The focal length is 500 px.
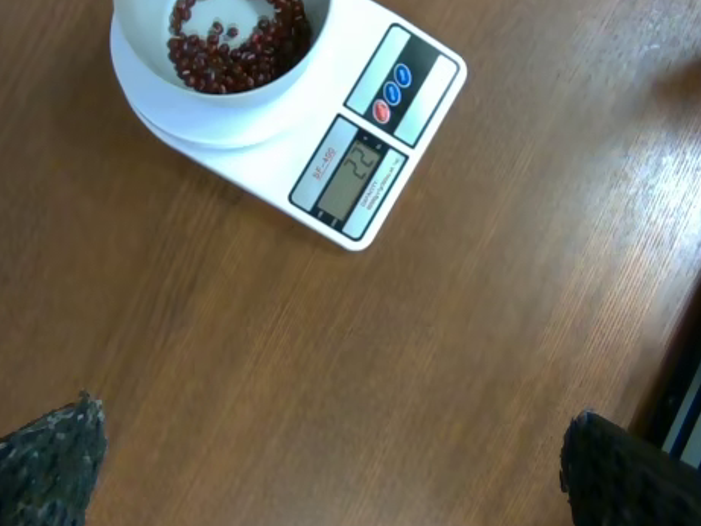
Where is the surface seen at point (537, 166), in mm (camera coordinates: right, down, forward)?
(132, -68, 349)

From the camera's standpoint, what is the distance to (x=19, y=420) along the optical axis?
0.330 m

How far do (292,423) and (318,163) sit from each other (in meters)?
0.175

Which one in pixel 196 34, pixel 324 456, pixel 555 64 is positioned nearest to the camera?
pixel 196 34

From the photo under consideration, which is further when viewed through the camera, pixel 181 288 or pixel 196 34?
pixel 181 288

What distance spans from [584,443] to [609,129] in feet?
1.054

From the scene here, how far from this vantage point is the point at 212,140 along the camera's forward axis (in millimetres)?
307

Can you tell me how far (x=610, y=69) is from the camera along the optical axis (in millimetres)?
356

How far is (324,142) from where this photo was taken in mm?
326

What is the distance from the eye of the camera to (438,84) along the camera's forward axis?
33.5cm

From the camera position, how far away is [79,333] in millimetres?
335

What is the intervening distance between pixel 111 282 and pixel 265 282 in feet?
0.350

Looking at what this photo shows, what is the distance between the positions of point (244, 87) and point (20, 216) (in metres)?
0.187

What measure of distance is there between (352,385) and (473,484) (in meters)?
0.105

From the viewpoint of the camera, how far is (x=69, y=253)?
13.34 inches

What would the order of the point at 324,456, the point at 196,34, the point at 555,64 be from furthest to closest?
the point at 555,64, the point at 324,456, the point at 196,34

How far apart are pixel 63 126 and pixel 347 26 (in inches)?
8.37

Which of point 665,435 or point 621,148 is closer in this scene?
point 665,435

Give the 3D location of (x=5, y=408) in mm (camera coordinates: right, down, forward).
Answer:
(-236, 99, 330)

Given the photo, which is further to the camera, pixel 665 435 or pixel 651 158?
pixel 651 158

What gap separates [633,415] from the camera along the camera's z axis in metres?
0.338

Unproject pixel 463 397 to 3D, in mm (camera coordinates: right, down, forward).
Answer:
(76, 91, 337)

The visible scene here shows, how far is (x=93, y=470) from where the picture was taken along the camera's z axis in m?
0.093
